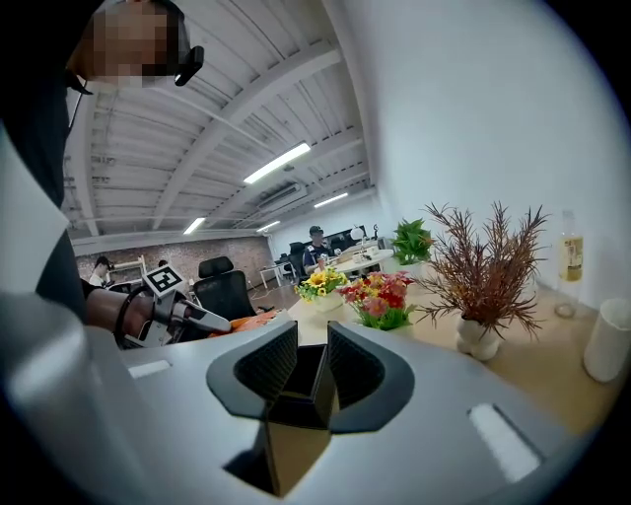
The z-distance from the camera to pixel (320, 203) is 4.94 m.
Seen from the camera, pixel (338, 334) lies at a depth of 0.08 m.
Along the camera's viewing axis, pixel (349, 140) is 2.47 m out.
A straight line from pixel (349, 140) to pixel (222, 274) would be 3.07 m long.
